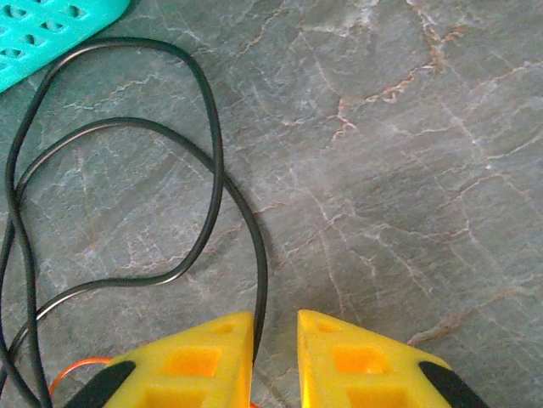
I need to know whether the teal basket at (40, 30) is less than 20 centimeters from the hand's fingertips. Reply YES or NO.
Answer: YES
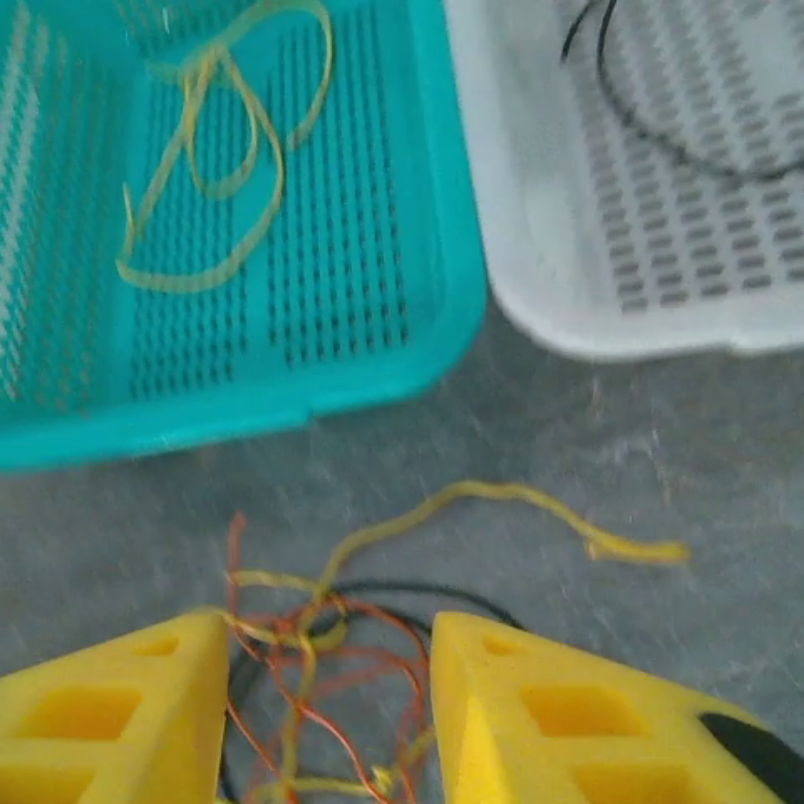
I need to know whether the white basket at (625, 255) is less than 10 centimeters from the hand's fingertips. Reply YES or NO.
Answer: NO
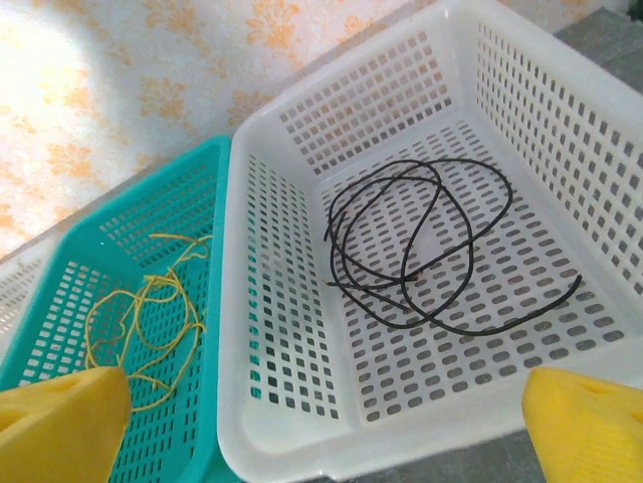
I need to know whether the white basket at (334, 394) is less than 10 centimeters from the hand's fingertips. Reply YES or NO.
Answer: NO
